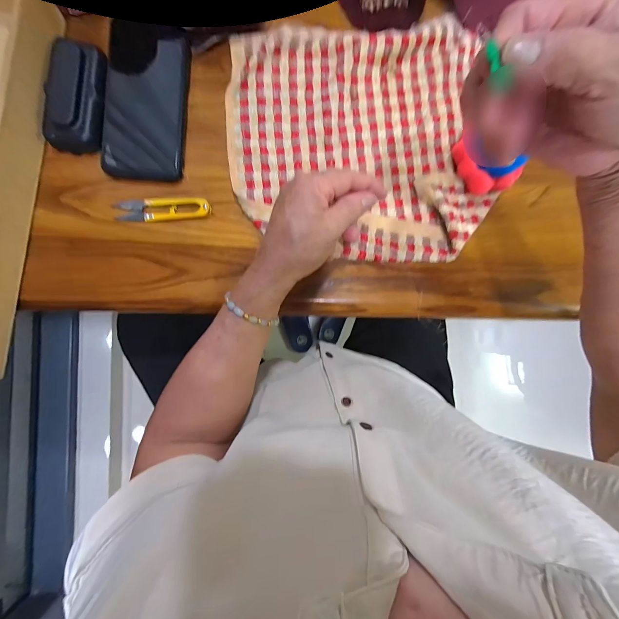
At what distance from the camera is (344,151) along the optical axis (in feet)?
1.041

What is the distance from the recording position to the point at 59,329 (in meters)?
0.918

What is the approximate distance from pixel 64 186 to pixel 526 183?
507 mm

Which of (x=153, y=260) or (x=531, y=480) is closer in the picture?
(x=531, y=480)

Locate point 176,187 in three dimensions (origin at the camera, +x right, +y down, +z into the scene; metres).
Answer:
(-0.145, -0.132, 0.310)

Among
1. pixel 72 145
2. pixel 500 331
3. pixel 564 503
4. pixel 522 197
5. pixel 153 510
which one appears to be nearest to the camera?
pixel 564 503

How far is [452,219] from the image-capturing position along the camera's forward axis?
0.305 meters

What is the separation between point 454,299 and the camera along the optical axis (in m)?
0.327

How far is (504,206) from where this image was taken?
0.335 metres

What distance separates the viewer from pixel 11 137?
262 mm

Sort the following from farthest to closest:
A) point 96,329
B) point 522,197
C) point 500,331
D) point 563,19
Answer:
1. point 500,331
2. point 96,329
3. point 522,197
4. point 563,19

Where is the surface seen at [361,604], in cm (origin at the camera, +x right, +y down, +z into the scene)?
(2.3, 13.0, 12.5)

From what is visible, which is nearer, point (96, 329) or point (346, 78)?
point (346, 78)

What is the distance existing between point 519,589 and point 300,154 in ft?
1.196

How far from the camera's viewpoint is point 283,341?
3.403 feet

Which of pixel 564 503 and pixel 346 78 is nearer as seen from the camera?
pixel 564 503

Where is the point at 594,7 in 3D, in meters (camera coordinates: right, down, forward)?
(0.143, -0.152, 0.143)

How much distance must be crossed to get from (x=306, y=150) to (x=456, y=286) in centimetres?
22.6

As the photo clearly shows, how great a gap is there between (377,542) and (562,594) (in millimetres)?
82

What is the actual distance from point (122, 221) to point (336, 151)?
0.241 m

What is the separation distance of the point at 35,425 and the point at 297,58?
4.066 feet

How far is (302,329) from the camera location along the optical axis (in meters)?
1.047

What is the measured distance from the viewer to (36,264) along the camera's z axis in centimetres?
29.3
